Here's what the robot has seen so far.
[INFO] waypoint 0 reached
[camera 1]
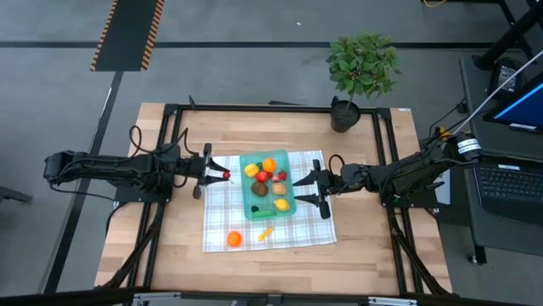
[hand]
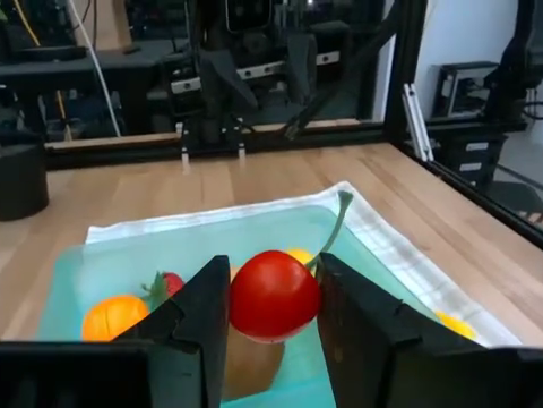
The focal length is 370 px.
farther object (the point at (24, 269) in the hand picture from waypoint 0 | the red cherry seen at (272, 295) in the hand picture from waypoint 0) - the point at (24, 269) in the hand picture from waypoint 0
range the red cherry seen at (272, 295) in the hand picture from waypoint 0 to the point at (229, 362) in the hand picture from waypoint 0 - 17cm
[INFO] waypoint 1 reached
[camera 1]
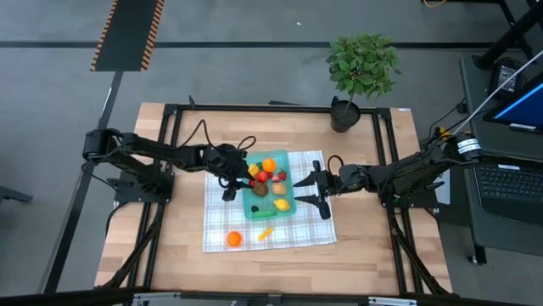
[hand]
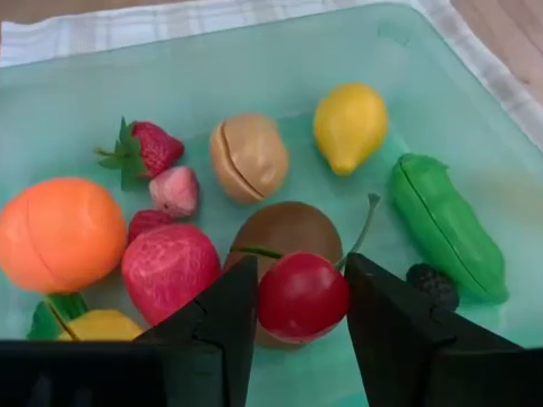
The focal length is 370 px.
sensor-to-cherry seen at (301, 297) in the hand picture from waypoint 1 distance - 9cm
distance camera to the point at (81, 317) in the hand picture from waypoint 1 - 15cm
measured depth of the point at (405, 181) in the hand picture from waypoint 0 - 60cm
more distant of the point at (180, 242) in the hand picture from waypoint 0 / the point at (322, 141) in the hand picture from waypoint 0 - the point at (322, 141) in the hand picture from waypoint 0
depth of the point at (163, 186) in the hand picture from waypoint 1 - 20cm
